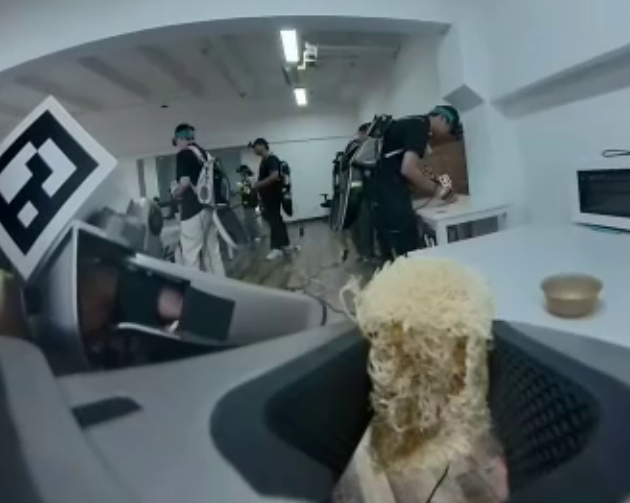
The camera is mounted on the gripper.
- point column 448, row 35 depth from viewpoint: 159 centimetres.
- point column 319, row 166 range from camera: 533 centimetres.
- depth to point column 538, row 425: 7 centimetres.
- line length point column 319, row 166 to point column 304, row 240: 146 centimetres.
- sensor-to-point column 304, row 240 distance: 493 centimetres.
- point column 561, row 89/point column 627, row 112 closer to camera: Point column 627, row 112.
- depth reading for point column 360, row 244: 323 centimetres.
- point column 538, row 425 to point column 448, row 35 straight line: 239 centimetres.
